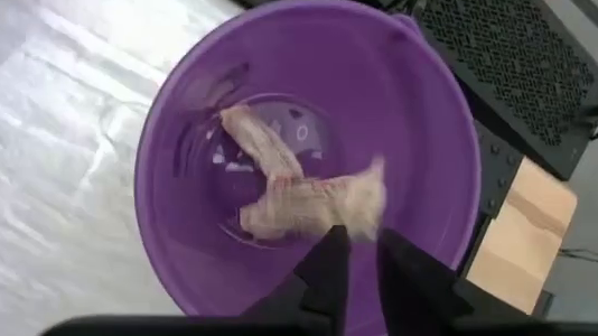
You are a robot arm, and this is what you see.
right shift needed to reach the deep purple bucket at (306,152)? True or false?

False

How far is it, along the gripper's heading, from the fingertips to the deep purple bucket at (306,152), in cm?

13.8

